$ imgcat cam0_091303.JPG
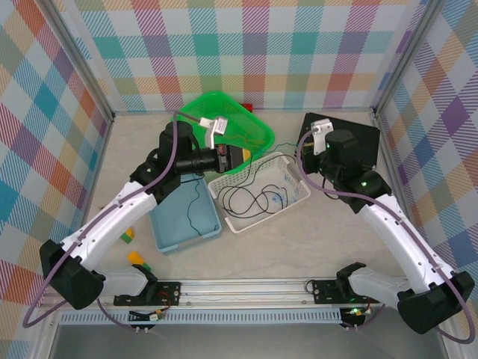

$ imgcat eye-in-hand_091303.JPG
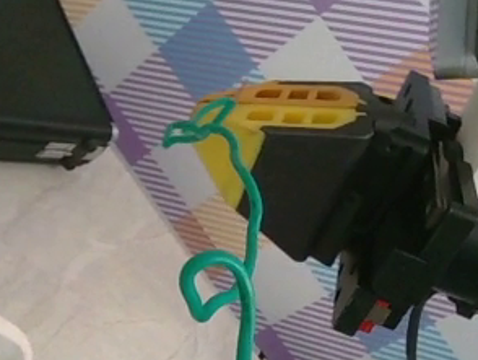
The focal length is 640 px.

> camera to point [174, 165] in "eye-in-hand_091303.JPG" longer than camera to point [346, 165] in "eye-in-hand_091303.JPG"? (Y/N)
Y.
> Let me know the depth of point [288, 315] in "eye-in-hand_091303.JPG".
0.782 m.
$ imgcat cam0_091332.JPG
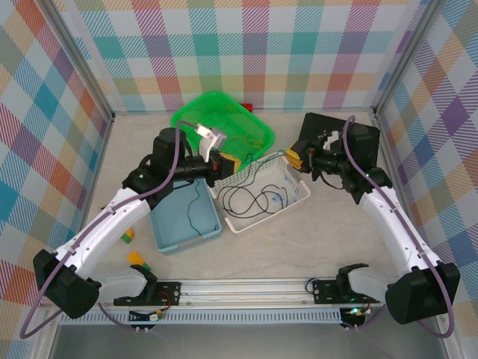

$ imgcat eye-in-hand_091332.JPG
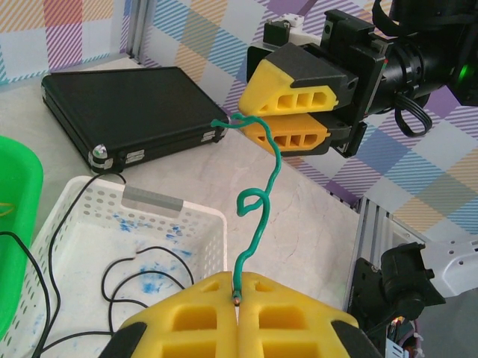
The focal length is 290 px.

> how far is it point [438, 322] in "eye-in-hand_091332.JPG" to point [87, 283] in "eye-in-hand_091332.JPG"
0.624 m.
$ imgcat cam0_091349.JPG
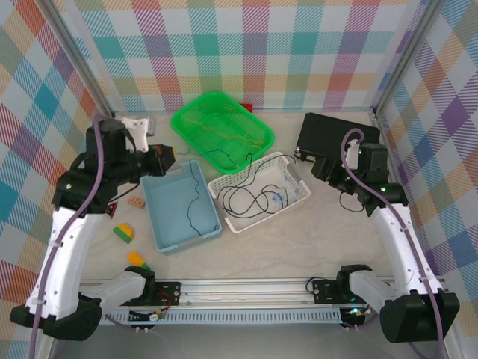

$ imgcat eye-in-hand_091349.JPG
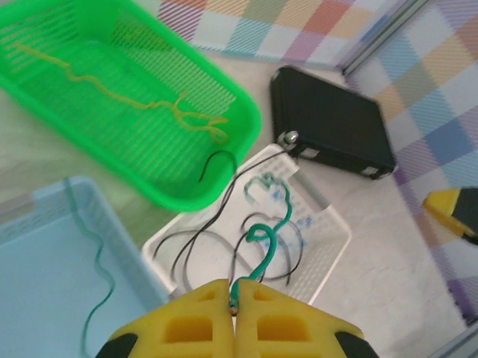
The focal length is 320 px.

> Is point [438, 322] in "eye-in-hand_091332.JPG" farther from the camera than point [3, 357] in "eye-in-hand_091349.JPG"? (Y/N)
Y.
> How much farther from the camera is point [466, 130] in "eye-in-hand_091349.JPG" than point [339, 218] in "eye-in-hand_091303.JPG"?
0.495 m.
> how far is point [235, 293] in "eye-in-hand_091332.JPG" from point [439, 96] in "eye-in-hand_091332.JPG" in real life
0.676 m.
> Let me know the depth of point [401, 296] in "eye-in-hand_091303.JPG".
0.219 m.
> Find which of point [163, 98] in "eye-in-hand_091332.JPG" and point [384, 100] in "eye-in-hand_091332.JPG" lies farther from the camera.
Point [163, 98] in "eye-in-hand_091332.JPG".
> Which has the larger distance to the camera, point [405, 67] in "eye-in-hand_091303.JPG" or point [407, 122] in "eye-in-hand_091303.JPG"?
Point [405, 67] in "eye-in-hand_091303.JPG".
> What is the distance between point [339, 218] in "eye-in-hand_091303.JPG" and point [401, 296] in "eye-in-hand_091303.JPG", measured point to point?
0.038 m.
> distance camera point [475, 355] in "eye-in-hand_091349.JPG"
0.665 m.
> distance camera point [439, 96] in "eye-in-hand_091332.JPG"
0.578 m.
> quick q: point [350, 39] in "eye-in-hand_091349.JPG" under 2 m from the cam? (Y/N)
Y.
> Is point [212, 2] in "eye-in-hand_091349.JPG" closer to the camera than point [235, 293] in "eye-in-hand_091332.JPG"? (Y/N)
N.
